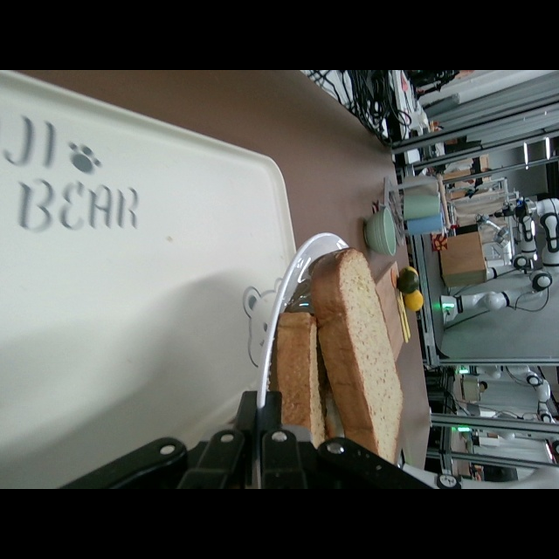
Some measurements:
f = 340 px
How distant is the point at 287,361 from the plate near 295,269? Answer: 5.0 centimetres
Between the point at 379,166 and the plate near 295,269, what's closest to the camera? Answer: the plate near 295,269
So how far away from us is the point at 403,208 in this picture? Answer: 106.9 centimetres
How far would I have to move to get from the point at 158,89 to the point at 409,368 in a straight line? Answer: 109.2 centimetres
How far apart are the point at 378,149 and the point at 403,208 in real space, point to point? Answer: 21.2 centimetres
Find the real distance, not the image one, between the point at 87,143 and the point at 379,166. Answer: 98.9 centimetres
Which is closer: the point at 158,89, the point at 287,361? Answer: the point at 287,361
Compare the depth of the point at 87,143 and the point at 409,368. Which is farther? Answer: the point at 409,368
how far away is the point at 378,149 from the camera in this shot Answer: 109.9 centimetres
